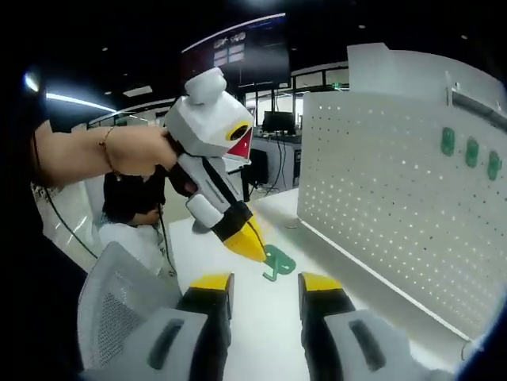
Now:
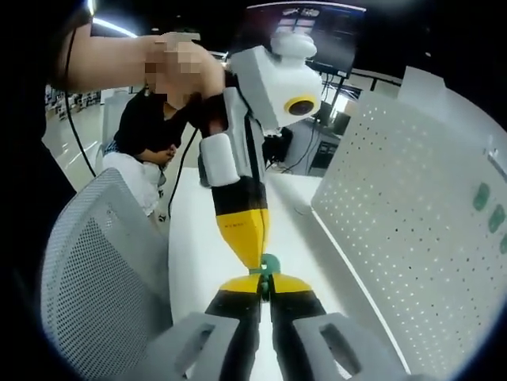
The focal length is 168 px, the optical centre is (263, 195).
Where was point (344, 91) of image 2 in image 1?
[300, 94]
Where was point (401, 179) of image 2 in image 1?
[365, 162]
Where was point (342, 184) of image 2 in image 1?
[317, 187]
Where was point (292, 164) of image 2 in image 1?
[274, 182]
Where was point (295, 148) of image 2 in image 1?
[272, 166]
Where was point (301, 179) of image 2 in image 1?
[283, 196]
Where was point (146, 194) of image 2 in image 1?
[149, 256]
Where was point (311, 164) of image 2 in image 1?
[294, 175]
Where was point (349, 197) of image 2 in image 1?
[327, 196]
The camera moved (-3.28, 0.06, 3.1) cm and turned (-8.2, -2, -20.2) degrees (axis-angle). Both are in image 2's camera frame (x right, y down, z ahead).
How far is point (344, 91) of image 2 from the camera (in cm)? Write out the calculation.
In image 1: (300, 94)
Lens distortion: too large to triangulate
Estimated depth ≈ 347.0 cm
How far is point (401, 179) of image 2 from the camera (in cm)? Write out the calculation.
In image 1: (365, 162)
Lens distortion: too large to triangulate
Estimated depth ≈ 23.6 cm
